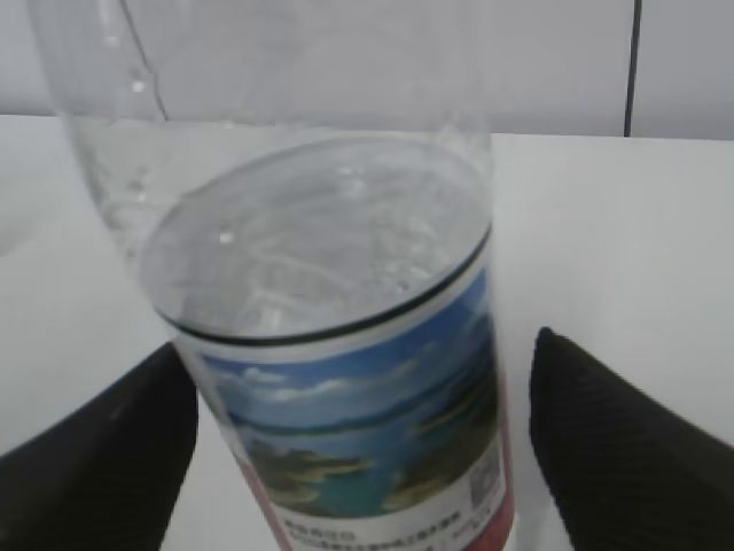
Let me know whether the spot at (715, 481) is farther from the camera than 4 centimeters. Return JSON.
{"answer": true}

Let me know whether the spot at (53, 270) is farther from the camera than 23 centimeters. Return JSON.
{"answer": true}

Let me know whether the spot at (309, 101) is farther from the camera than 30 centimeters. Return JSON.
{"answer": true}

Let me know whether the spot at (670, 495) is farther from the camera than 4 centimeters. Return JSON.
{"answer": true}

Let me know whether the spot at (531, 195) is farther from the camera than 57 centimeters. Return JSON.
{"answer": false}

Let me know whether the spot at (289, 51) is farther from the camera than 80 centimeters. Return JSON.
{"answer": false}

